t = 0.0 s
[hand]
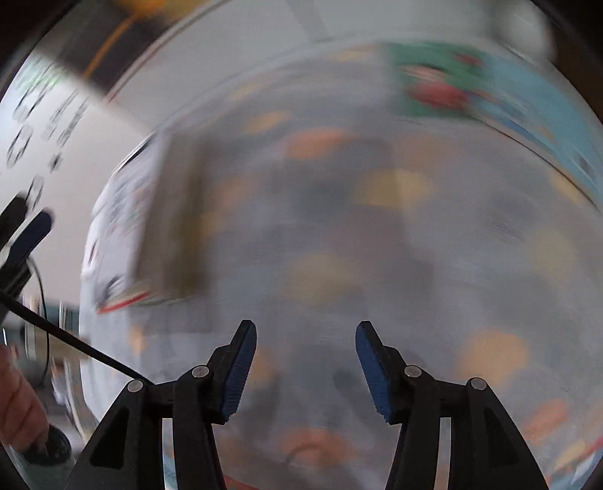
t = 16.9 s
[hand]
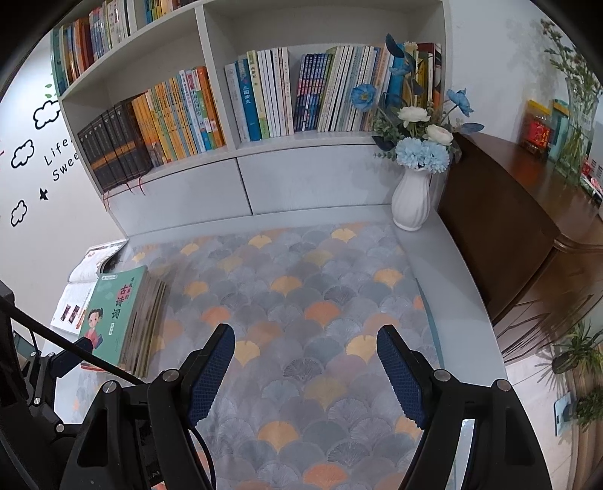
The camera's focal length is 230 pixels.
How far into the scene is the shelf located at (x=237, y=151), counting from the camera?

about 18.3 inches

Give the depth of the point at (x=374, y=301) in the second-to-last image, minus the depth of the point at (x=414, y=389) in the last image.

3.3 inches

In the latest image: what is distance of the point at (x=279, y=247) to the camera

about 19.7 inches

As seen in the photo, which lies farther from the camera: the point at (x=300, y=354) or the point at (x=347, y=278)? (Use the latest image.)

the point at (x=347, y=278)

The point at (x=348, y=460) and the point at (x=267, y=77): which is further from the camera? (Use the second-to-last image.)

the point at (x=267, y=77)

